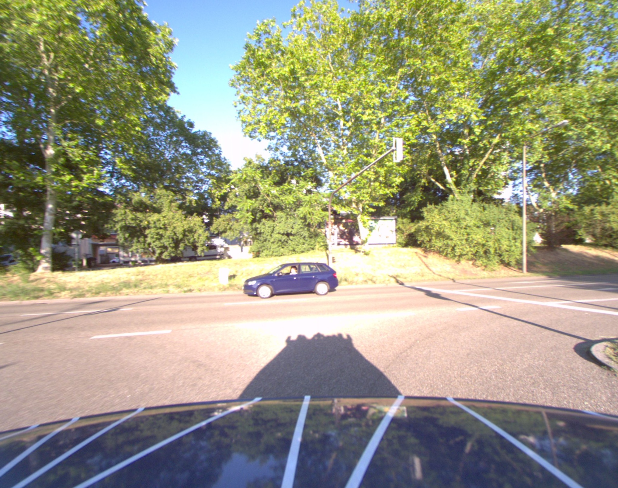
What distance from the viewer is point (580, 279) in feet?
57.3

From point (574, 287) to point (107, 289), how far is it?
2268cm

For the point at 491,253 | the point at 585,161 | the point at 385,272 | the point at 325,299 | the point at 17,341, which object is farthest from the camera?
the point at 585,161

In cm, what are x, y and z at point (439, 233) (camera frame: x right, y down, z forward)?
(1079, -84, 2305)

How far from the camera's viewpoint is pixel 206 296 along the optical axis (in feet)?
43.3

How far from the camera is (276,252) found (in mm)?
25073

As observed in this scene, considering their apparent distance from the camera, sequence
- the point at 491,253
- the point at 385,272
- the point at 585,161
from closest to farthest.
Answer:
the point at 385,272 → the point at 491,253 → the point at 585,161

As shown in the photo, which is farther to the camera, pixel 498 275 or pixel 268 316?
pixel 498 275

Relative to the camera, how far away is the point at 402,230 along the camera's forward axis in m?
28.8

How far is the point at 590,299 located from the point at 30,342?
55.4 ft

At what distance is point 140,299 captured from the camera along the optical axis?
41.0 feet

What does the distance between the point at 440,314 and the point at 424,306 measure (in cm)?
138

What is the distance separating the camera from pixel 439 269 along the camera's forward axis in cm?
2083

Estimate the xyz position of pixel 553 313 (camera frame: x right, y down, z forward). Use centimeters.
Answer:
(707, 200, 794)

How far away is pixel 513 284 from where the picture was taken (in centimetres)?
1533

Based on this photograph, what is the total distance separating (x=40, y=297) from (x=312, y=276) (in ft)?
39.2

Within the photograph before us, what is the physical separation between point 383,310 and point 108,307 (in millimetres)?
10316

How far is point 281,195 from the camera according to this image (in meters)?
26.0

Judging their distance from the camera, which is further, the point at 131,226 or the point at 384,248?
the point at 384,248

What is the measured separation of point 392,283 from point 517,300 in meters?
6.54

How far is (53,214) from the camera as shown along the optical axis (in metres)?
16.3

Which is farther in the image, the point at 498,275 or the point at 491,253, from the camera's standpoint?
the point at 491,253

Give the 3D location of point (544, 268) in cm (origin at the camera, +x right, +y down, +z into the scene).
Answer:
(1913, 206, 2252)
